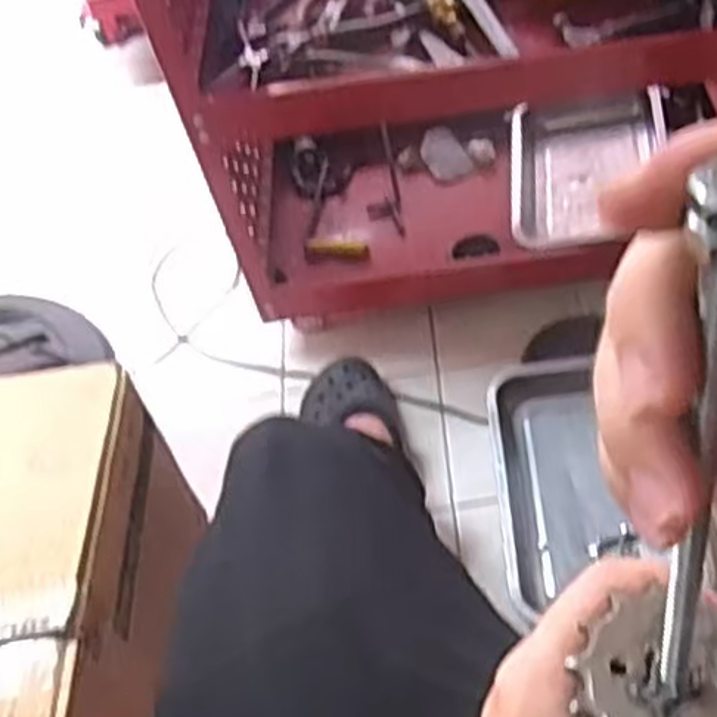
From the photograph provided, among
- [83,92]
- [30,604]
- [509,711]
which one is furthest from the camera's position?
[83,92]

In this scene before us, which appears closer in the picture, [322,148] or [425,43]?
[425,43]

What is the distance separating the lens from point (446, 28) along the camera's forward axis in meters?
1.090

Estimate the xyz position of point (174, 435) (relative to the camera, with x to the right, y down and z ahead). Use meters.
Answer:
(-0.224, 0.093, 1.250)

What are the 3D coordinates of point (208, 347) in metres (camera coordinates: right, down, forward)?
(-0.203, -0.018, 1.373)

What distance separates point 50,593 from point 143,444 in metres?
0.149

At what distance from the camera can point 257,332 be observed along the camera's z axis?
137.4cm

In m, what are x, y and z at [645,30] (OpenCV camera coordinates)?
(0.322, -0.369, 1.031)

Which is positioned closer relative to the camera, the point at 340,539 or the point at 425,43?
the point at 340,539

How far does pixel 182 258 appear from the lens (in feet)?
4.924

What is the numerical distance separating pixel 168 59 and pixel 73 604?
558 millimetres

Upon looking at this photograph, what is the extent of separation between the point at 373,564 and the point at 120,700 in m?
0.230

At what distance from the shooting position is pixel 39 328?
141.5cm

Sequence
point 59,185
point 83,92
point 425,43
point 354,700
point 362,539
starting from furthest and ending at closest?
1. point 83,92
2. point 59,185
3. point 425,43
4. point 362,539
5. point 354,700

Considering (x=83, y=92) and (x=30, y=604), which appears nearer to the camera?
(x=30, y=604)

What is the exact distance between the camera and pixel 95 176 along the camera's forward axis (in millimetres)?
1670

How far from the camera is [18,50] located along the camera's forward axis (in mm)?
1927

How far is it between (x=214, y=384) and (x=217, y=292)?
182 mm

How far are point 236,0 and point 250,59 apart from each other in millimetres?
130

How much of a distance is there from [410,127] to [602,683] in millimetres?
1256

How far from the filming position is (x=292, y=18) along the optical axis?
1113mm

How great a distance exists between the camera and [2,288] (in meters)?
1.443

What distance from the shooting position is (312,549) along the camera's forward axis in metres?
0.520
